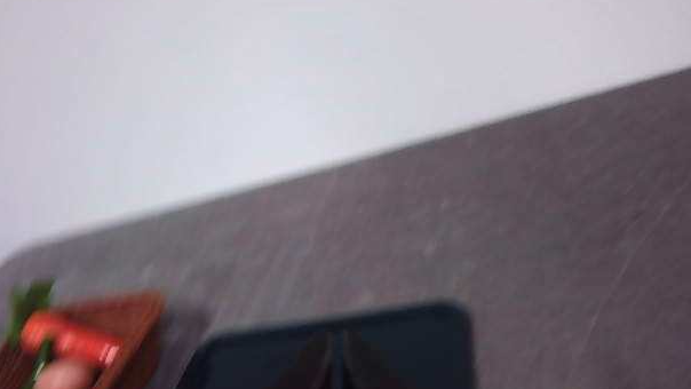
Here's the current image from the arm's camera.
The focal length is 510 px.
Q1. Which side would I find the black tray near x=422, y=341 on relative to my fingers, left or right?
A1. Right!

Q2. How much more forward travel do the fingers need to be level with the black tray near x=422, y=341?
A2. Roughly 10.0 inches ahead of the tips.

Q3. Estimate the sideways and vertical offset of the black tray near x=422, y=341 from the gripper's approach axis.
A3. It's 2.9 inches right and 6.9 inches down.

